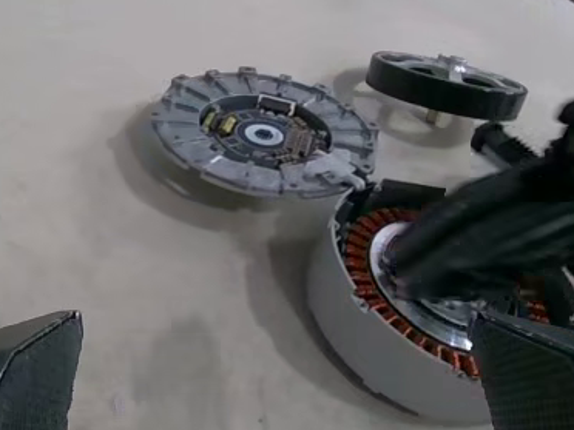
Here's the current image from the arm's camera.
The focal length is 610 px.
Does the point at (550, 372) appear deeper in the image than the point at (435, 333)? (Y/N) N
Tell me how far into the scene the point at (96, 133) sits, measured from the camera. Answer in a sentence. From the viewpoint of this photo, the point at (96, 133) is 186 mm away.
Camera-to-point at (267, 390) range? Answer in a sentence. The camera is separated from the point at (267, 390) by 138 mm.
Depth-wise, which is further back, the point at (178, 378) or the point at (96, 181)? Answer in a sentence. Between the point at (178, 378) and the point at (96, 181), the greater distance from the camera belongs to the point at (96, 181).
